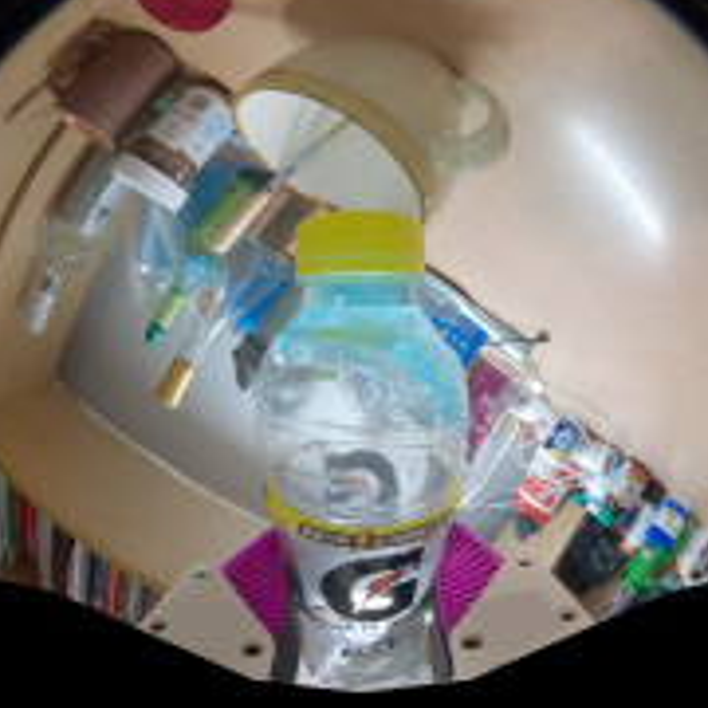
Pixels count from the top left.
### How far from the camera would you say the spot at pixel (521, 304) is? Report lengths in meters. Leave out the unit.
0.291

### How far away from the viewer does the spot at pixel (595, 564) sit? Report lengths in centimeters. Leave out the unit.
54.1

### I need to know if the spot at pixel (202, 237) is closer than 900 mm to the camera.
Yes.

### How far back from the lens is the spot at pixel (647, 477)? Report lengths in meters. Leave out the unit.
0.369

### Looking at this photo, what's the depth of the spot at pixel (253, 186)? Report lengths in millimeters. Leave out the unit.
358

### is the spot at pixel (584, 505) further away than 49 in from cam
No.

